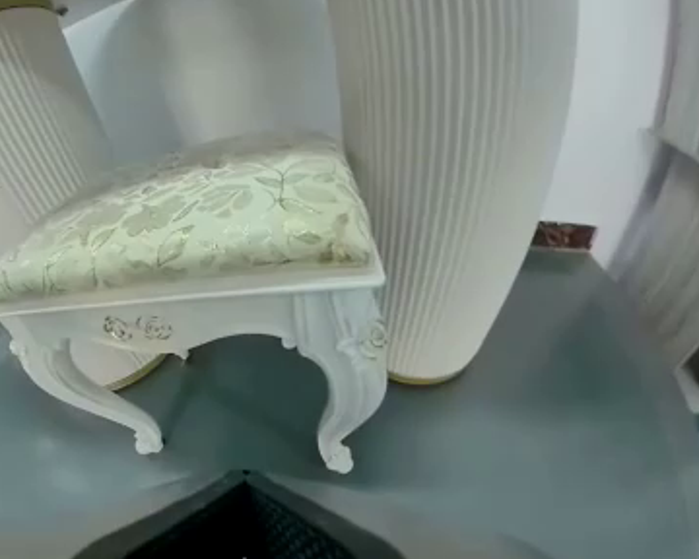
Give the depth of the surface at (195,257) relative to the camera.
roughly 142 millimeters
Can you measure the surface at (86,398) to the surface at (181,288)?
roughly 278 millimeters
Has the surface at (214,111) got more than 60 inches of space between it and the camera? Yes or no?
no
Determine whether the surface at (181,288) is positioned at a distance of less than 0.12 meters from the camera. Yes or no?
no
